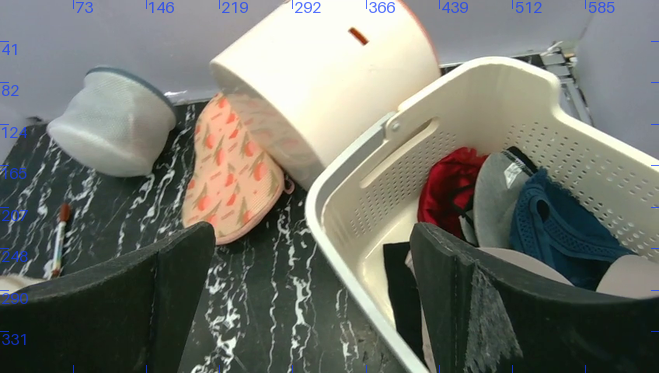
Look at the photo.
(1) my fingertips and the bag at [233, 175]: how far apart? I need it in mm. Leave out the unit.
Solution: 400
